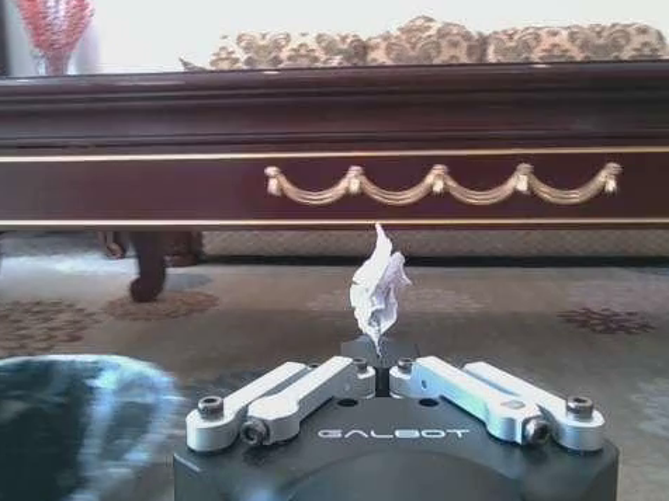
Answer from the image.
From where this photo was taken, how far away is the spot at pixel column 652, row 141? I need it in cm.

Roughly 67.0 centimeters from the viewpoint.

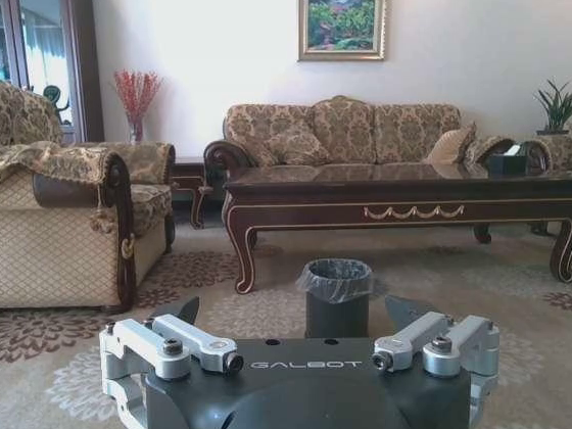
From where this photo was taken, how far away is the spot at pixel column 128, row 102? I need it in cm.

Roughly 338.6 centimeters from the viewpoint.

